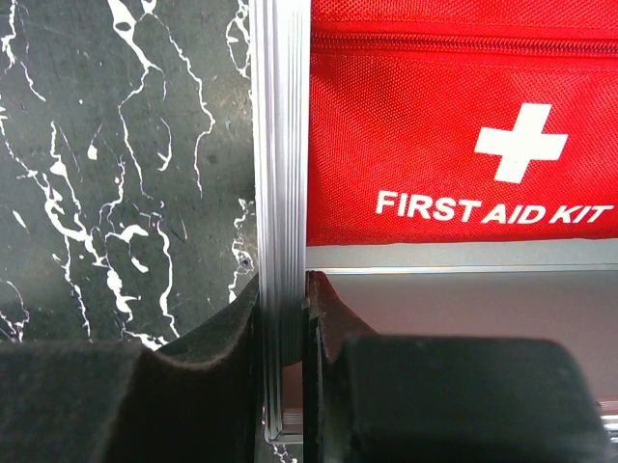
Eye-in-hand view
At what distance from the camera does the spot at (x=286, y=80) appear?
About 96 millimeters.
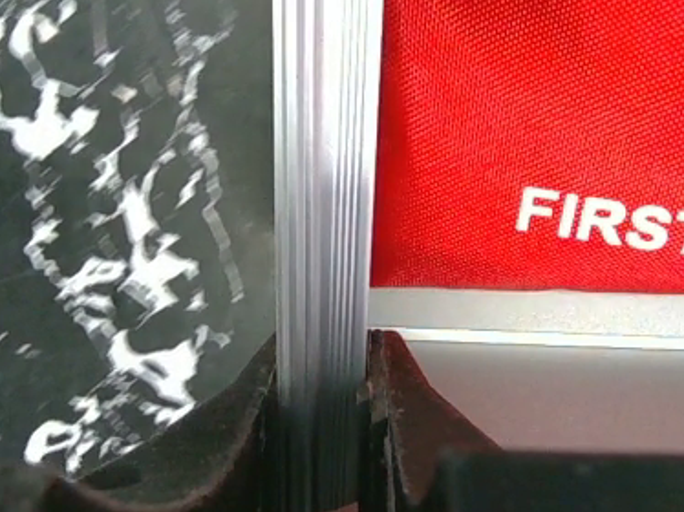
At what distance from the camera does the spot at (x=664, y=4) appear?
About 154 millimeters.
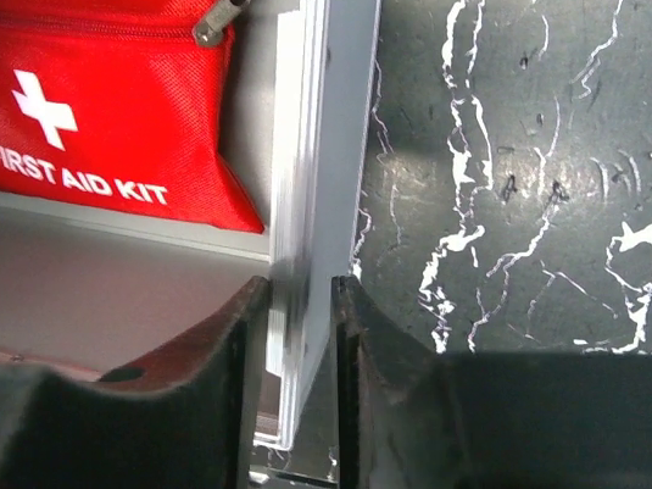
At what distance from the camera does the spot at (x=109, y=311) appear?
About 228 millimeters.
